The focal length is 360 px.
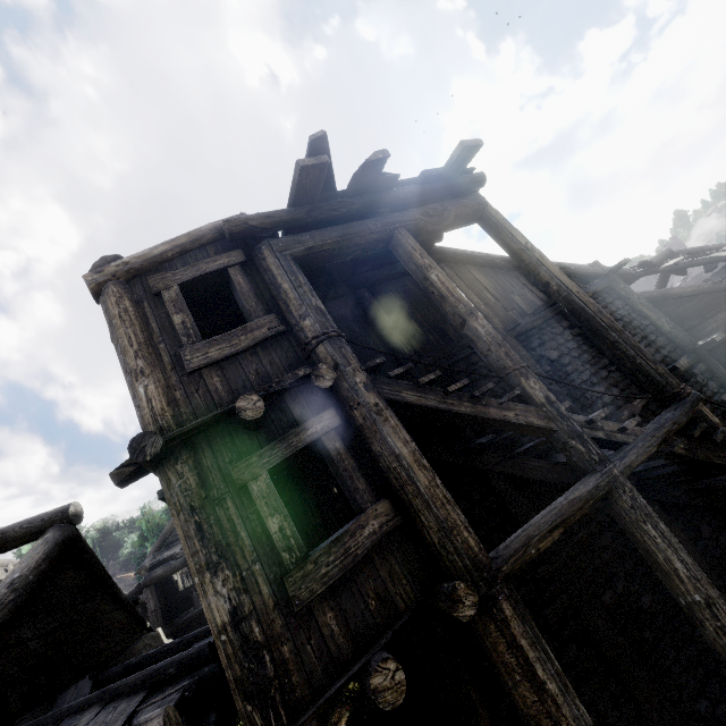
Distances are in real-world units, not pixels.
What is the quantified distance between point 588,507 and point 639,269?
13.4 meters

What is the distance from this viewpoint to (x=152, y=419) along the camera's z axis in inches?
157

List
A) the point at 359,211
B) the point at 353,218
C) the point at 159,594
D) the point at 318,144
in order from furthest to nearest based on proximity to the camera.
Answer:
1. the point at 159,594
2. the point at 353,218
3. the point at 359,211
4. the point at 318,144

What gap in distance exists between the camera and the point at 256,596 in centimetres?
341

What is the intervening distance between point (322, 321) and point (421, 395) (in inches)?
64.9

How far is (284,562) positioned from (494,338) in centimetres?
402

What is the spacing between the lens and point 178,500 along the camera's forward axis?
11.9 feet

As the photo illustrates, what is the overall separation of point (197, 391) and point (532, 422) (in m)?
4.31

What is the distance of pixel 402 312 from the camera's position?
8227 millimetres

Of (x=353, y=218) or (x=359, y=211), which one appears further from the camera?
(x=353, y=218)

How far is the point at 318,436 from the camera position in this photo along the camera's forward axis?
4.27m

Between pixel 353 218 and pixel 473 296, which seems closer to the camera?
pixel 353 218

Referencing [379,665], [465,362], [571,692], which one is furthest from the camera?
[465,362]

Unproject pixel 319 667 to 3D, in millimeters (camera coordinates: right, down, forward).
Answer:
(-388, 2706, 3225)

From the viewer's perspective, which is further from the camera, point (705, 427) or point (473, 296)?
point (473, 296)

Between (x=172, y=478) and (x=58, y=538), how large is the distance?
4.45 m

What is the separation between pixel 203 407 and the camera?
13.9ft

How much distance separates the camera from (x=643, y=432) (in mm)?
5188

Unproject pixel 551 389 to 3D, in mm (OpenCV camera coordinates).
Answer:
(4134, 583, 7945)

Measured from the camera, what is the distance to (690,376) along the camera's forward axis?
9188 mm

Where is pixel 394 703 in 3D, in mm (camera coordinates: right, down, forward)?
(248, 2707, 2883)

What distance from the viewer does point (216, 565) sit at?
3398mm

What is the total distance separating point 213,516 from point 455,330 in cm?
637
